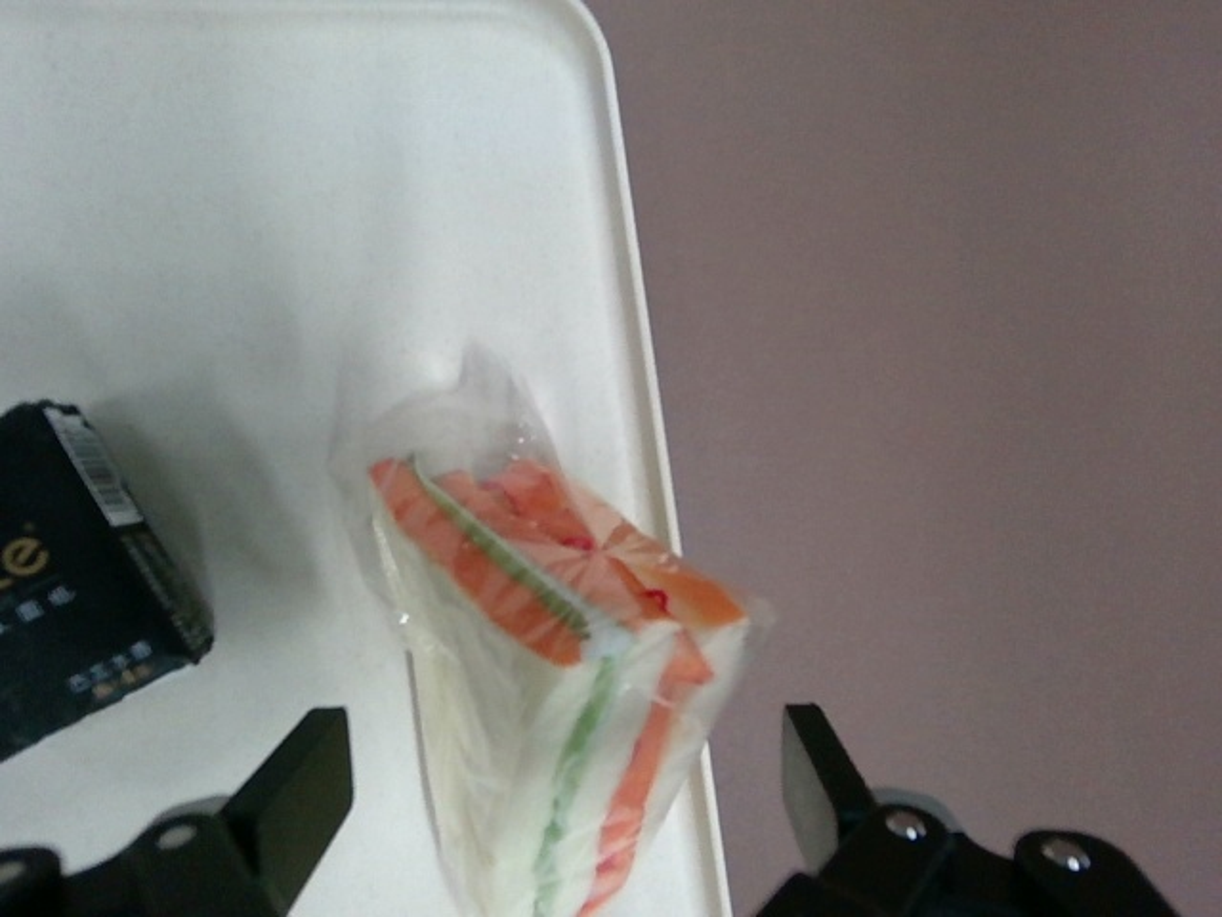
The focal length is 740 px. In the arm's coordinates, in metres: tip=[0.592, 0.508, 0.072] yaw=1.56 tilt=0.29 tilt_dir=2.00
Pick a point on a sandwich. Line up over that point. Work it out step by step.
Sandwich: pixel (547, 650)
Spot straight below the gripper: (573, 712)
Error right in the picture ≈ -0.008 m
Error up in the picture ≈ 0.020 m
Picture right, in the arm's axes = (cos(yaw), sin(yaw)) = (cos(1.56), sin(1.56)) = (0.011, 1.000)
Picture up, in the arm's axes = (-sin(yaw), cos(yaw)) = (-1.000, 0.011)
Move = error right × picture right + error up × picture up = -0.008 × (0.011, 1.000) + 0.020 × (-1.000, 0.011) = (-0.020, -0.008) m
New position = tip + move = (0.592, 0.508) + (-0.020, -0.008) = (0.572, 0.500) m
Distance to move = √((-0.020)² + (-0.008)²) = 0.022 m
Already lined up (within 0.02 m)? 0.022 ≥ 0.02, so no
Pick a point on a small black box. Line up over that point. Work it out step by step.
Small black box: pixel (86, 574)
Spot straight below the gripper: (573, 712)
Error right in the picture ≈ -0.106 m
Error up in the picture ≈ 0.029 m
Picture right, in the arm's axes = (cos(yaw), sin(yaw)) = (cos(1.56), sin(1.56)) = (0.011, 1.000)
Picture up, in the arm's axes = (-sin(yaw), cos(yaw)) = (-1.000, 0.011)
Move = error right × picture right + error up × picture up = -0.106 × (0.011, 1.000) + 0.029 × (-1.000, 0.011) = (-0.030, -0.106) m
New position = tip + move = (0.592, 0.508) + (-0.030, -0.106) = (0.562, 0.402) m
Distance to move = √((-0.030)² + (-0.106)²) = 0.110 m
Already lined up (within 0.02 m)? 0.110 ≥ 0.02, so no
